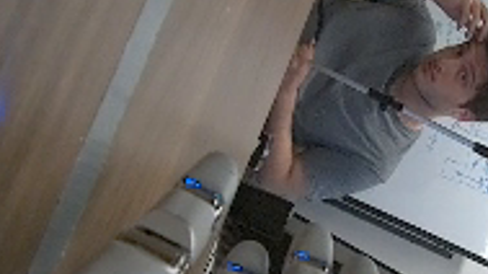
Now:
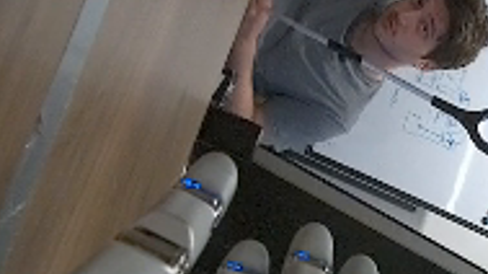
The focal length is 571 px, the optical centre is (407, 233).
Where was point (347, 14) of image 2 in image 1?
[387, 65]
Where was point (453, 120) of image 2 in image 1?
out of view
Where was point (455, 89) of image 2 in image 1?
out of view
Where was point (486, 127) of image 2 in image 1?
out of view
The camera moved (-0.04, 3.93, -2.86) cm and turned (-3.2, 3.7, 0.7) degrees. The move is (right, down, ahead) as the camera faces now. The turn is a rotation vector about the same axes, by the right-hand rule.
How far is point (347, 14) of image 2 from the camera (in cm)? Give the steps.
Same point in image 1: (387, 65)
Lens distortion: small, but non-square pixels can throw off triangulation
Estimated depth ≈ 146.4 cm
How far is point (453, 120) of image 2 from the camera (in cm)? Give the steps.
Same point in image 1: out of view, so can't triangulate
Estimated depth ≈ 210.5 cm
